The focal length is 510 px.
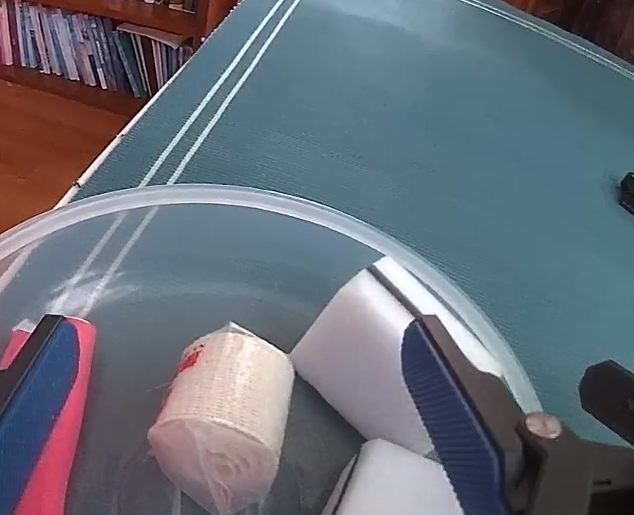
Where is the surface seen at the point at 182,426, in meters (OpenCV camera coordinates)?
(-0.035, 0.046, 0.128)

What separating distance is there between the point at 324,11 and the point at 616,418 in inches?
14.33

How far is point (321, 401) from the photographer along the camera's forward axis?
184 mm

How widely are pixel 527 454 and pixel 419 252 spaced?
0.564 feet

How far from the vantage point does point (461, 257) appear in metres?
0.249

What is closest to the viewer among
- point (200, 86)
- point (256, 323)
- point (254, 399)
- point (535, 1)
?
point (254, 399)

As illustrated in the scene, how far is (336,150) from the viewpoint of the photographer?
0.276m

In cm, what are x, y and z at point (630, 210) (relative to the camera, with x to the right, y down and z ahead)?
(22.5, -2.4, 31.1)

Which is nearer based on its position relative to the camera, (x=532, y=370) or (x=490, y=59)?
(x=532, y=370)

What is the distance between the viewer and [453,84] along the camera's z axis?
353 mm

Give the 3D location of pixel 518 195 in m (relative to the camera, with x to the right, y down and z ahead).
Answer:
(0.124, -0.034, 0.292)

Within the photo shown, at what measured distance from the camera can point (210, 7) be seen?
3.535 ft

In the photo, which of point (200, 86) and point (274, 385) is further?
point (200, 86)

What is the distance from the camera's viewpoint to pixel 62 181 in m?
1.111

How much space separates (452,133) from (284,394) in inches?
8.87

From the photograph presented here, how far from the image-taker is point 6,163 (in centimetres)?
109.3

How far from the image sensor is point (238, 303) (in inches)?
7.85

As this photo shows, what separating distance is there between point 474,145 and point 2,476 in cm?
30.8

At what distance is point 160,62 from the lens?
1236 millimetres

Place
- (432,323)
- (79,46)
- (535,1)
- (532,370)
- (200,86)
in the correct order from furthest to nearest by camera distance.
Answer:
(79,46) → (535,1) → (200,86) → (532,370) → (432,323)

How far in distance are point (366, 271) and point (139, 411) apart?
0.092 meters

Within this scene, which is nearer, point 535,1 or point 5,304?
point 5,304

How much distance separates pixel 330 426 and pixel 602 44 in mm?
948
